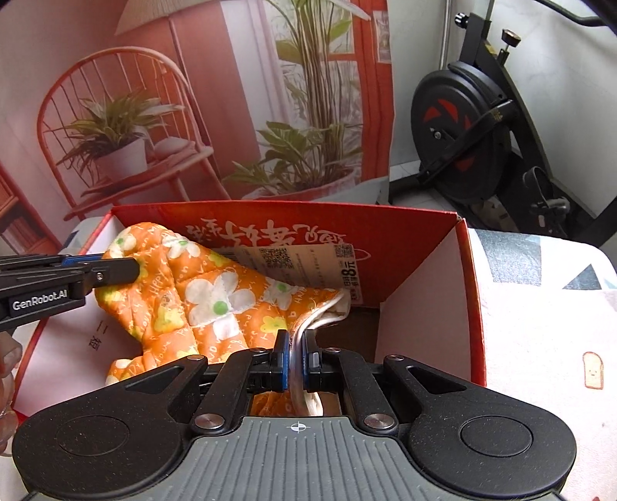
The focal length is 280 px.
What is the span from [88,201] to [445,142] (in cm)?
111.9

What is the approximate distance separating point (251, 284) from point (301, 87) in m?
0.571

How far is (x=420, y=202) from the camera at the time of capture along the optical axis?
1034 millimetres

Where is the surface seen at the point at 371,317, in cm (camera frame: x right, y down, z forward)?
(7.1, 4.4, 25.7)

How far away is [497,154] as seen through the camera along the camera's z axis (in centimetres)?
63.4

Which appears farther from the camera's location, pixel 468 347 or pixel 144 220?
pixel 144 220

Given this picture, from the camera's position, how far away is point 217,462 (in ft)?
0.145

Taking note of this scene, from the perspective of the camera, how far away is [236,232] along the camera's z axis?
225 mm

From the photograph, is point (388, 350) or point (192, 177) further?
point (192, 177)

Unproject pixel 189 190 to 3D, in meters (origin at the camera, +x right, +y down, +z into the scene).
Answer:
(-0.282, -0.210, 0.719)

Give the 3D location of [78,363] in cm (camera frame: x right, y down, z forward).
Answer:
(-19.7, 8.6, 19.8)

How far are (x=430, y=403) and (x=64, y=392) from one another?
27.5 cm

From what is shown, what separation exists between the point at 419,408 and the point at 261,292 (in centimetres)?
17.4

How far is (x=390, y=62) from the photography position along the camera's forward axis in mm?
572

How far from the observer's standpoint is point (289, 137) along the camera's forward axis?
68.2 centimetres

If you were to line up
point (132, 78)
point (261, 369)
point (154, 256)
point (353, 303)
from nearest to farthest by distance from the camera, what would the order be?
point (261, 369) < point (154, 256) < point (353, 303) < point (132, 78)

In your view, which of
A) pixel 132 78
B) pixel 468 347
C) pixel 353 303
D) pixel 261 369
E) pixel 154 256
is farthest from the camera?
pixel 132 78

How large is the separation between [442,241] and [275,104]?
1.923 ft

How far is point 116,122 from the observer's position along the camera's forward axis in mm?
510

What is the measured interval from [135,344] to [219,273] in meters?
0.136

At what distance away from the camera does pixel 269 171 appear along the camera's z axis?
2.429 ft

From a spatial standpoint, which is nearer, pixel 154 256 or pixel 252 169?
pixel 154 256

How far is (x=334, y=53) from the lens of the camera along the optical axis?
0.531m
